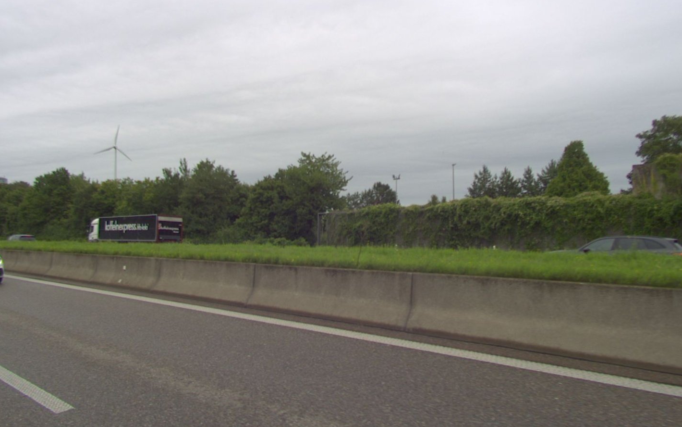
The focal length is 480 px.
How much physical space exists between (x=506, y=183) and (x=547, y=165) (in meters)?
4.45

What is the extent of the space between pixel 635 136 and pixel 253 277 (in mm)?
46760

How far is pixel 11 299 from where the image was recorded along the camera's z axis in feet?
34.7

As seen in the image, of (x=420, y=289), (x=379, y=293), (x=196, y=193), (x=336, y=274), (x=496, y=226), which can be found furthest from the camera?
(x=196, y=193)

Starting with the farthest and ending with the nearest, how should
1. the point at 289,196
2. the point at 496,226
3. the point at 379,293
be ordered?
the point at 289,196
the point at 496,226
the point at 379,293

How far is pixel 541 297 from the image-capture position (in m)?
5.82

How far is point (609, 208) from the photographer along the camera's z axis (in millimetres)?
30973

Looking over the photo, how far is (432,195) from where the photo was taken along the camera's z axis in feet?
131

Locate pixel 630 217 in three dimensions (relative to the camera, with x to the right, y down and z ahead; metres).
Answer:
(17.90, 0.24, 30.46)

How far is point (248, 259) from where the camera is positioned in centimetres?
963

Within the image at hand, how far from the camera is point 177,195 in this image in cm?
6158

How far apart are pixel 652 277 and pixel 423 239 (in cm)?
3424

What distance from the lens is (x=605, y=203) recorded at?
3099cm

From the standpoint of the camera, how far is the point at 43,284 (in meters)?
13.7

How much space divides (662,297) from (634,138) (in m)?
47.6

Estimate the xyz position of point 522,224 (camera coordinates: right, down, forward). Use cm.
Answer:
(1281, 80, 3445)

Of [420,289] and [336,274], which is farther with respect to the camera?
[336,274]

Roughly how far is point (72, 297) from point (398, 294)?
7.81 metres

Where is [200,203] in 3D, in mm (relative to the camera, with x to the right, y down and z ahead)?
(-19391, -1281, 65017)

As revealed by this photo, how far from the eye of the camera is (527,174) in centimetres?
5318

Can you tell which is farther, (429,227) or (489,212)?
(429,227)

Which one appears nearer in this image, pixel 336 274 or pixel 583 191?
pixel 336 274

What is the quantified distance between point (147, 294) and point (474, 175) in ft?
161
